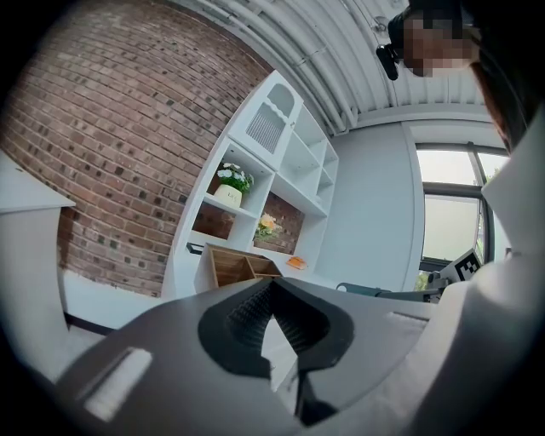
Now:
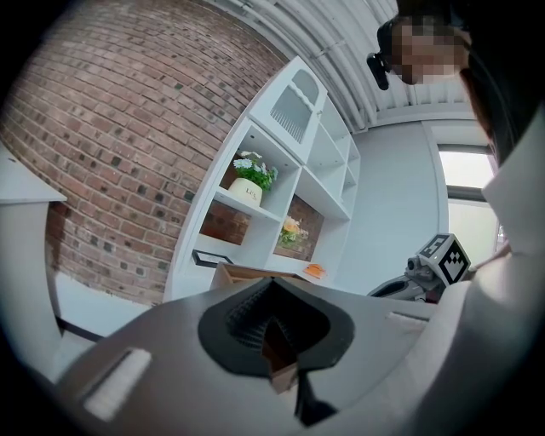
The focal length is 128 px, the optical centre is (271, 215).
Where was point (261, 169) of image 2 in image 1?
[239, 176]
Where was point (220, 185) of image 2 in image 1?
[208, 190]
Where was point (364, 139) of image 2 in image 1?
[344, 140]
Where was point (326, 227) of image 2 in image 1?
[306, 224]
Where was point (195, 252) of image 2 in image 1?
[189, 244]
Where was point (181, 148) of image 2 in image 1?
[175, 159]
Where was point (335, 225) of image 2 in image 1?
[313, 221]
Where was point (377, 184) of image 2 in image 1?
[355, 183]
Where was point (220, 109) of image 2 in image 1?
[207, 122]
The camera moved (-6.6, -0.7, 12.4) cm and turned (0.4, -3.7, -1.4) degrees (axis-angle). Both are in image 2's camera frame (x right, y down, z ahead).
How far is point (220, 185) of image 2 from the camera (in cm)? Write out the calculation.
Match in image 1: (208, 190)
Lens distortion: small
Corrected for the turn = (208, 190) rotated by (-0.4, 3.7, 1.4) degrees = (219, 190)
Shift in y = 190 - 185 = 5 px, too small to triangulate
Estimated depth: about 58.0 cm
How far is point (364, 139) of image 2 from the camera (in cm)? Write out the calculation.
Match in image 1: (344, 140)
Lens distortion: too large to triangulate
Estimated depth: about 136.3 cm
